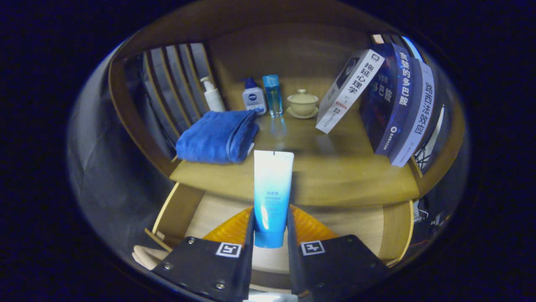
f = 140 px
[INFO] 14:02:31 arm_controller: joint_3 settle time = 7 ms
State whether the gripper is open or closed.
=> Closed around a tube
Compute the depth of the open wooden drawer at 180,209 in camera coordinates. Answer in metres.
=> 0.257 m
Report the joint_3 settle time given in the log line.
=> 7 ms
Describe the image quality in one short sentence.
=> The image has strong fisheye distortion with dark edges and is slightly soft.
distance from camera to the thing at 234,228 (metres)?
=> 0.088 m
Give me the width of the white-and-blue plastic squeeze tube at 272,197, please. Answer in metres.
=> 0.033 m
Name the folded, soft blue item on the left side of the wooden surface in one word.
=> Towel
